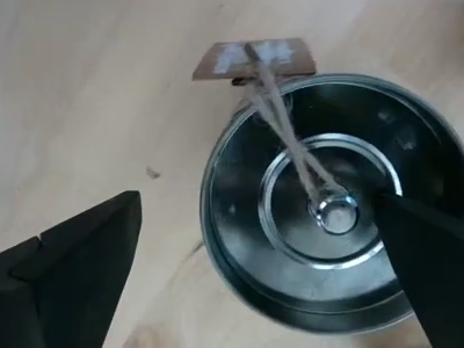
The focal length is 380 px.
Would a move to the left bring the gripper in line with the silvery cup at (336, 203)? No
